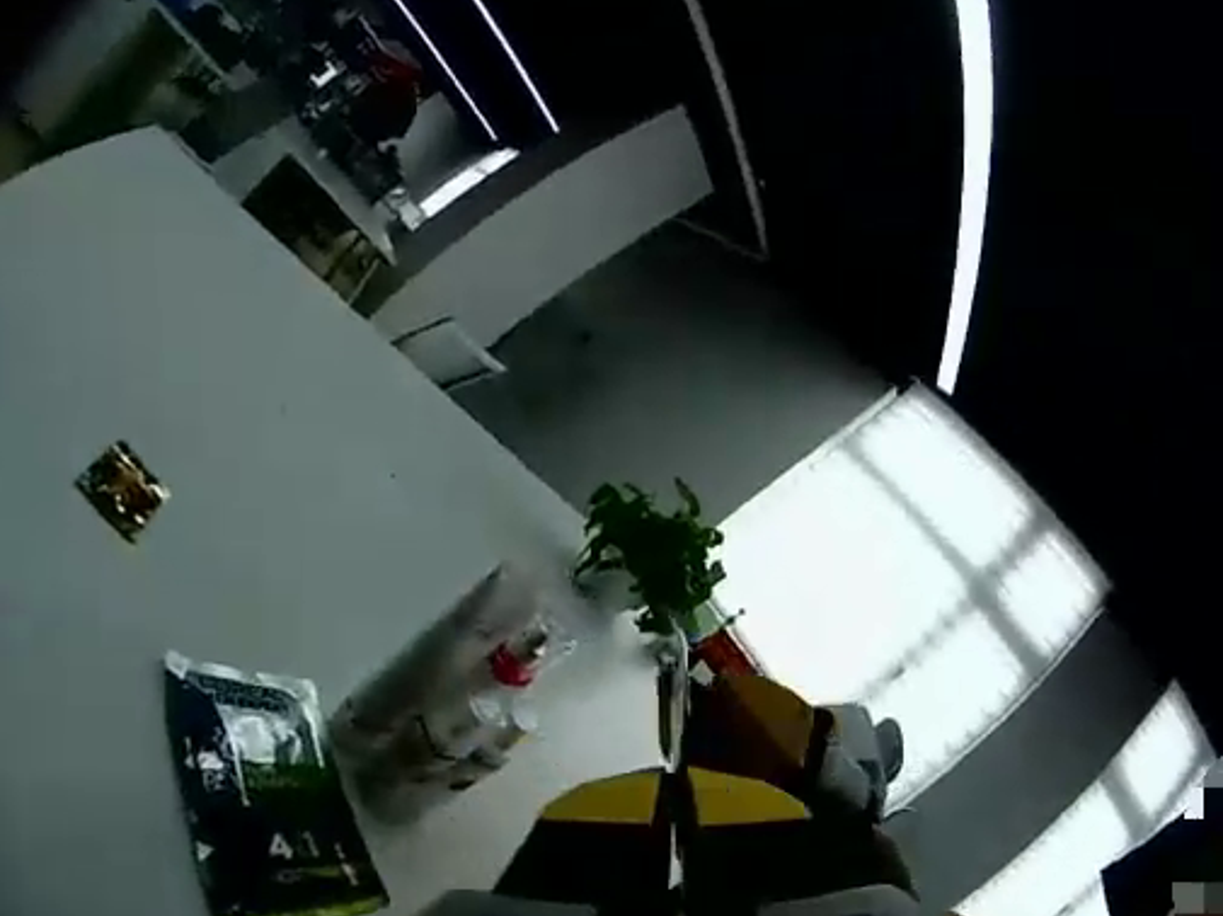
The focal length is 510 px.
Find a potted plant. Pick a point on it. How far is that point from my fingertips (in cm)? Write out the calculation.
Where the fingertips would meet: at (649, 734), depth ≈ 12.4 cm
Potted plant: at (657, 553), depth ≈ 110.0 cm
Ahead = object depth − fingertip depth = 110.0 − 12.4 = 97.6 cm
Right of the fingertips ≈ -0.1 cm
Down from the fingertips ≈ -1.5 cm
Total distance = √(ahead² + right² + down²) = √(97.6² + (-0.1)² + (-1.5)²) = 97.6 cm
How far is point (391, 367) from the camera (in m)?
0.91
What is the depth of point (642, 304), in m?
3.43
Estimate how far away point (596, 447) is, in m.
3.11
